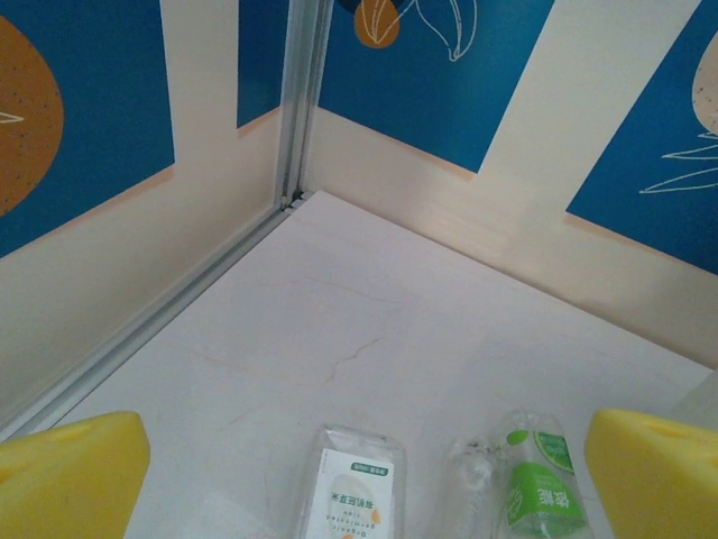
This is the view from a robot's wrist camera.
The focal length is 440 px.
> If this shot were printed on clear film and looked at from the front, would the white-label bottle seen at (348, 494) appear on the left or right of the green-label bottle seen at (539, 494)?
left
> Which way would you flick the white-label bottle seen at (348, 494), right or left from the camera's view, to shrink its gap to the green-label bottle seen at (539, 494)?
right
